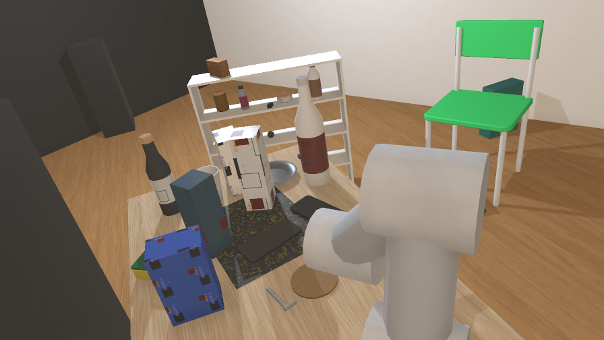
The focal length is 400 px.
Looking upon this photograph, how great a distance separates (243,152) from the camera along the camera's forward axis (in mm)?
963

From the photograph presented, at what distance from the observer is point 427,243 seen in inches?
15.77

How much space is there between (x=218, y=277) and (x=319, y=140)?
428 mm

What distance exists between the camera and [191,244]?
2.306 ft

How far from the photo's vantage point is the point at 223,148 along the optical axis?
41.61 inches

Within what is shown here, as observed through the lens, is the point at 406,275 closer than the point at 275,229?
Yes

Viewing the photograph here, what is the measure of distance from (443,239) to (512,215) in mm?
1886

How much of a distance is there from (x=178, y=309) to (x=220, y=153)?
0.441 meters

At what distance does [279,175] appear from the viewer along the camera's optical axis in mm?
1185

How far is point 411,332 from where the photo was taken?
17.21 inches

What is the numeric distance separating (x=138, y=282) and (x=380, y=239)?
634 mm

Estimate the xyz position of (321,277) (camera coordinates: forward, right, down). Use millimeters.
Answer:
(805, 40, 218)

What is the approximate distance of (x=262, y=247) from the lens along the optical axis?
2.966 feet

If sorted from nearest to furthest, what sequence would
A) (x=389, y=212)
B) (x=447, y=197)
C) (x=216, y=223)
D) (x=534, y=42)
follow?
(x=447, y=197) < (x=389, y=212) < (x=216, y=223) < (x=534, y=42)

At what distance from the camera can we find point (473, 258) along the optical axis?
1.807 metres

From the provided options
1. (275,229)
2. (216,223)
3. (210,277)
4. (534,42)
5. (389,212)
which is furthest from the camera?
(534,42)

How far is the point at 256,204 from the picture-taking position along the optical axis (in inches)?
40.96

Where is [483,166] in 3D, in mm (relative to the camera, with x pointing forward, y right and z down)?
(367, 168, -3)

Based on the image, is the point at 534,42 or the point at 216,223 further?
the point at 534,42

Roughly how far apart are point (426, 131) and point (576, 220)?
2.711 ft

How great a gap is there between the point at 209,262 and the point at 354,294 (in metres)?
0.281

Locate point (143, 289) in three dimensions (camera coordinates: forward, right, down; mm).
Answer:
(860, -343, 259)
